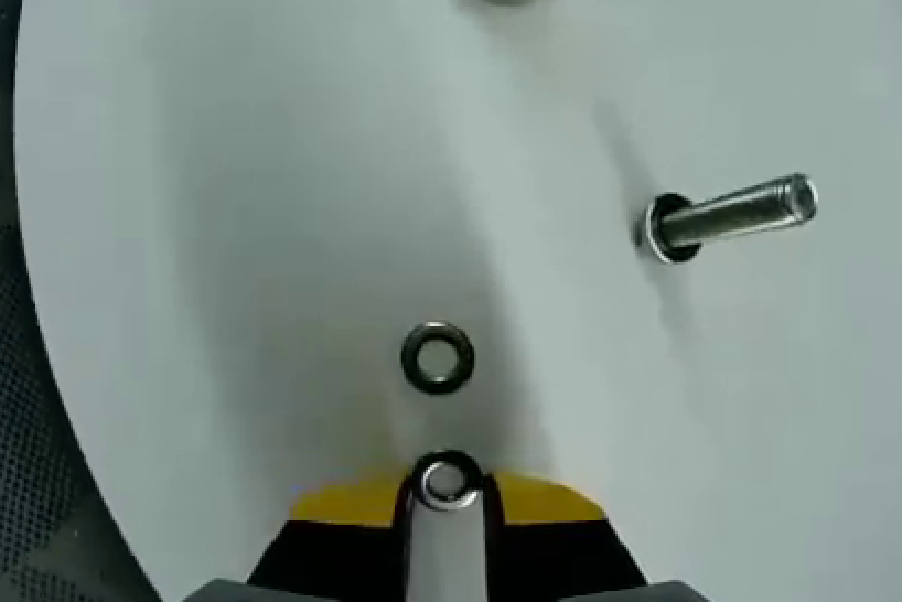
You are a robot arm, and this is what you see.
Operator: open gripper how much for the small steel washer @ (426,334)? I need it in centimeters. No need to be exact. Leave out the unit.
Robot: 2
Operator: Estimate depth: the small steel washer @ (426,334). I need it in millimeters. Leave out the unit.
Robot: 122
